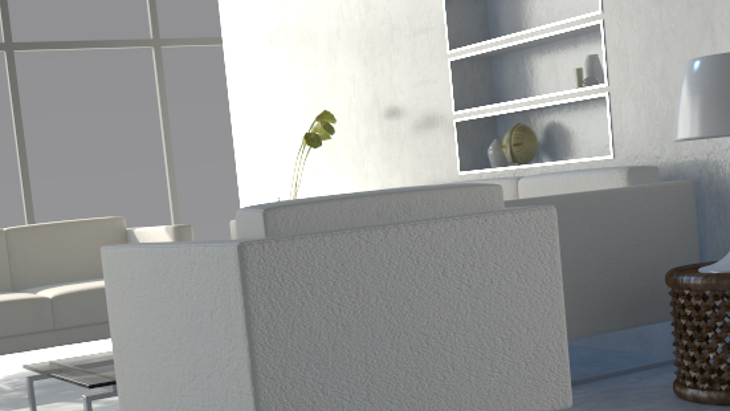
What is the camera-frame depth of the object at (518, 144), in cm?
474.2
